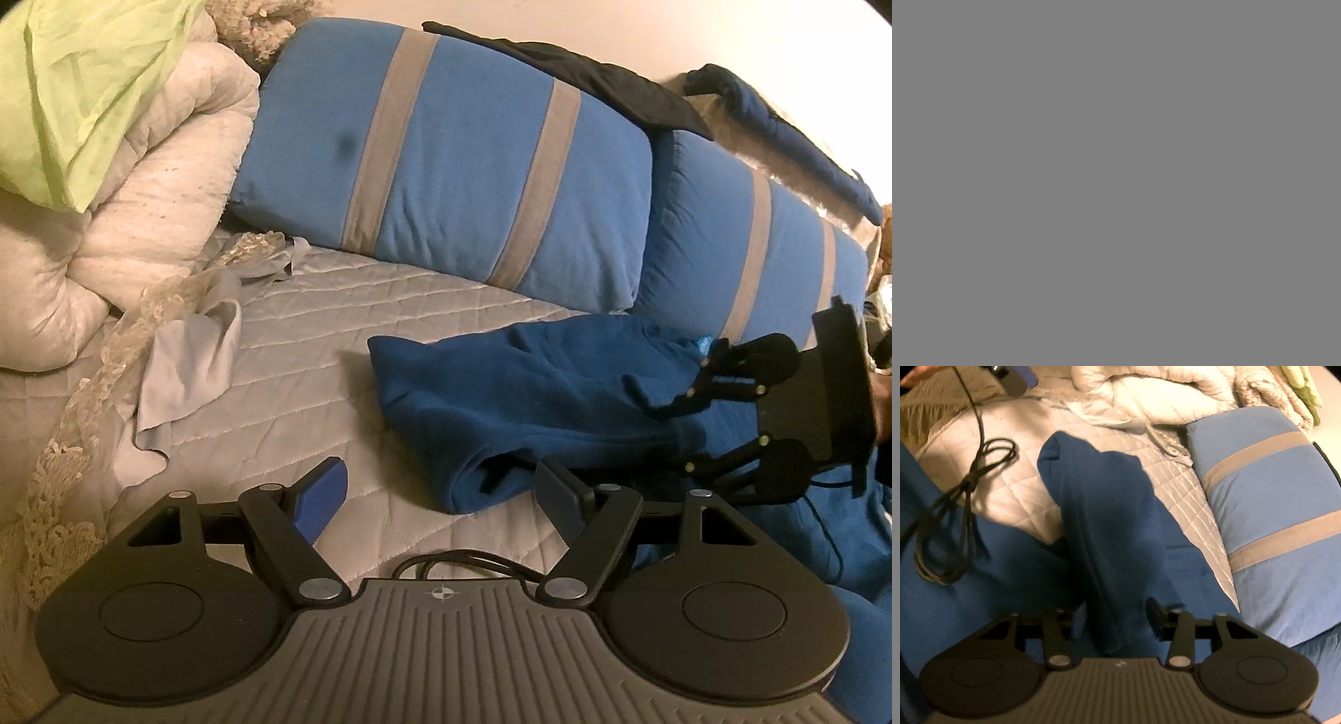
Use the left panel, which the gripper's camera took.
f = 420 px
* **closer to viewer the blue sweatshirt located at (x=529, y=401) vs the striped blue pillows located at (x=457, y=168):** The blue sweatshirt.
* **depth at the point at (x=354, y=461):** 24.5 centimetres.
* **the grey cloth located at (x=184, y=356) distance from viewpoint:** 24.7 centimetres.
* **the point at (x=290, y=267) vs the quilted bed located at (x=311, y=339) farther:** The point at (x=290, y=267).
